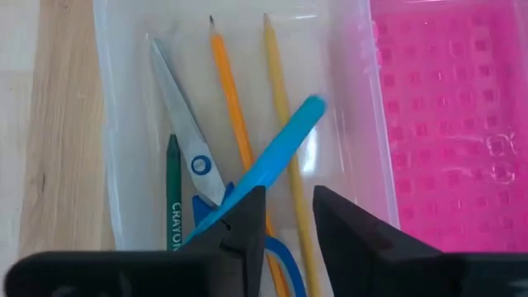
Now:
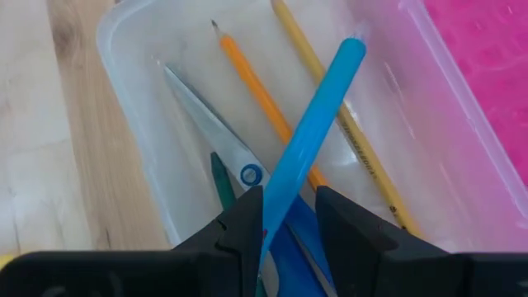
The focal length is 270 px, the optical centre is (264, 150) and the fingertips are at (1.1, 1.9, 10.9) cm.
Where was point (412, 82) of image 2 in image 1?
[355, 128]
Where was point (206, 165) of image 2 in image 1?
[163, 142]
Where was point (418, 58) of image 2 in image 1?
[365, 112]
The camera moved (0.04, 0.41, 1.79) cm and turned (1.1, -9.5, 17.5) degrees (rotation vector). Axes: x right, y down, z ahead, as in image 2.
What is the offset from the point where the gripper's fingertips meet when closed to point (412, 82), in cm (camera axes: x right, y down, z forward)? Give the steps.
Match in image 1: (355, 128)
Lens distortion: small
Corrected for the turn = (355, 128) rotated by (-1.1, 9.5, -17.5) degrees = (396, 97)
Disparity in x = 396 - 412 = -16 px
Pixels from centre = 396 - 264 = 132 px
Depth = (focal length * move right - pixels from centre * move ahead) / disparity = (270 * 0.04 - 132 * 1.79) / (-16) = (10.8 - 236.28) / (-16) = -225.48 / (-16) = 14.1 cm
Right of the camera = (x - centre x) * depth / focal length = (412 - 264) * 14.1 / 270 = 7.7 cm
Down from the camera = (y - centre y) * depth / focal length = (82 - 150) * 14.1 / 270 = -3.6 cm
Offset = (right, down, depth) - fingertips = (7.7, -3.6, 14.1) - (1.1, 1.9, 10.9) = (6.6, -5.5, 3.2) cm
If I closed now, would that point be between the fingertips? no
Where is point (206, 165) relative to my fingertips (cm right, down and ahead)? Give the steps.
Match in image 1: (163, 142)
Lens distortion: small
Corrected for the turn = (163, 142) rotated by (-1.1, 9.5, -17.5) degrees = (214, 170)
Disparity in x = 214 - 206 = 8 px, too small to triangulate
Depth by eye ≈ 14.9 cm
Right of the camera = (x - centre x) * depth / focal length = (206 - 264) * 14.9 / 270 = -3.2 cm
Down from the camera = (y - centre y) * depth / focal length = (165 - 150) * 14.9 / 270 = 0.8 cm
Offset = (right, down, depth) - fingertips = (-3.2, 0.8, 14.9) - (1.1, 1.9, 10.9) = (-4.3, -1.1, 4.0) cm
If I closed now, would that point be between the fingertips? no
